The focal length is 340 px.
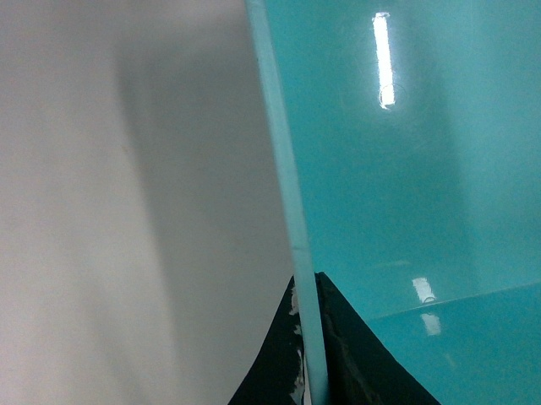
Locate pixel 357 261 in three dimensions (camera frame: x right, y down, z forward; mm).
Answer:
(41, 26, 171)

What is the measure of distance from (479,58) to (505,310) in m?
0.130

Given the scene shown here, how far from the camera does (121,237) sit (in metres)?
0.196

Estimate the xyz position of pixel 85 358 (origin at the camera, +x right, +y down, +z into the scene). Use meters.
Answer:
(-0.107, 0.084, 0.190)

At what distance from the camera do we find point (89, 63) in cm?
18.8

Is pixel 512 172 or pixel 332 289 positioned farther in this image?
pixel 512 172

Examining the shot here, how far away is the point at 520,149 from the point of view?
6.92 inches

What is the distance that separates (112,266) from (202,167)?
76 mm

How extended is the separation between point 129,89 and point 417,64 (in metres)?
0.154

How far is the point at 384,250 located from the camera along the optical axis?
0.564 feet

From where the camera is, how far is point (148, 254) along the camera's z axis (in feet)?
0.653

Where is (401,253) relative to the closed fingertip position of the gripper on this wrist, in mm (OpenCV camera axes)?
(55, 0, 73)

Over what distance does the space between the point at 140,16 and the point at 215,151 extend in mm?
85

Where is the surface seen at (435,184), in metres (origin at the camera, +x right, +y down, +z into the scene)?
(0.080, -0.013, 0.172)

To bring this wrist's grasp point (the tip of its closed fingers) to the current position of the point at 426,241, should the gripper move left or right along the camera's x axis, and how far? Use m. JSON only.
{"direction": "right", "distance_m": 0.068}

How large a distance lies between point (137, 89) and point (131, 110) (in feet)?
0.040

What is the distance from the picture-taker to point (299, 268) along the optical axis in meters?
0.079

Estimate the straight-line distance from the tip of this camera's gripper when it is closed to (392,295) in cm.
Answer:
9.2

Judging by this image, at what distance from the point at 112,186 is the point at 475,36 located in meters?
0.211

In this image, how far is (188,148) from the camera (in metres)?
0.195

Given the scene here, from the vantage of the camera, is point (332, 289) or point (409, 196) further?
point (409, 196)

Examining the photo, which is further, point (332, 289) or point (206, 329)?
point (206, 329)

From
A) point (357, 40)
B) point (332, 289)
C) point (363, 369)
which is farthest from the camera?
point (357, 40)

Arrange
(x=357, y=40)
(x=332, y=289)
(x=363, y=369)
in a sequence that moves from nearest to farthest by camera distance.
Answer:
(x=363, y=369)
(x=332, y=289)
(x=357, y=40)

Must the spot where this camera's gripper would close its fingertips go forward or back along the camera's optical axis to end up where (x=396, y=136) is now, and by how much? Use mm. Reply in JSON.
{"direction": "forward", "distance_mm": 68}

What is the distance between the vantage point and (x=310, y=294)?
3.12 inches

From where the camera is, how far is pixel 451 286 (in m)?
0.177
